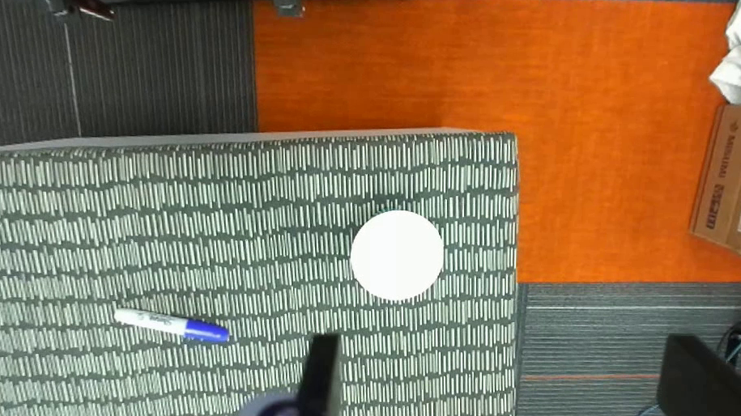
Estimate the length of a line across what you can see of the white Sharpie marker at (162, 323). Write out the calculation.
True size ~ 13.7 cm
Endpoints: (114, 315), (228, 335)
Size in the image = sqrt((228 - 114)**2 + (335 - 315)**2) = 116 px
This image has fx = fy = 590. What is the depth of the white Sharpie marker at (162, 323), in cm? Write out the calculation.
Distance = focal length * true size / size in the image = 590 * 13.7 / 116 = 69.7 cm
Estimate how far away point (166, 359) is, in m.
0.76
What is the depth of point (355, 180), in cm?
71.8
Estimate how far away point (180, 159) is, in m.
0.69
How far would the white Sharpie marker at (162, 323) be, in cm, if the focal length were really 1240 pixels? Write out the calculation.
Distance = focal length * true size / size in the image = 1240 * 13.7 / 116 = 146.4 cm
